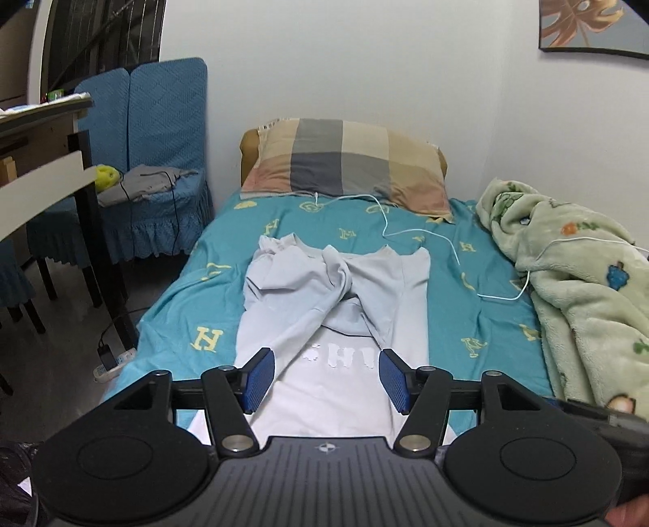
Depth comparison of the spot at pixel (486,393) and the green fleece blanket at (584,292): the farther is the green fleece blanket at (584,292).
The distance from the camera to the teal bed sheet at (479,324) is 49 centimetres.
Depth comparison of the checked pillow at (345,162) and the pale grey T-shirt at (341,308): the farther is the checked pillow.
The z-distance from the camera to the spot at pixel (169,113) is 100 centimetres.
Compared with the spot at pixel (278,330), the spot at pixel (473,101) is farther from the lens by 67 centimetres.
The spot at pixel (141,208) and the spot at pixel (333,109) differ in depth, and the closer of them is the spot at pixel (141,208).
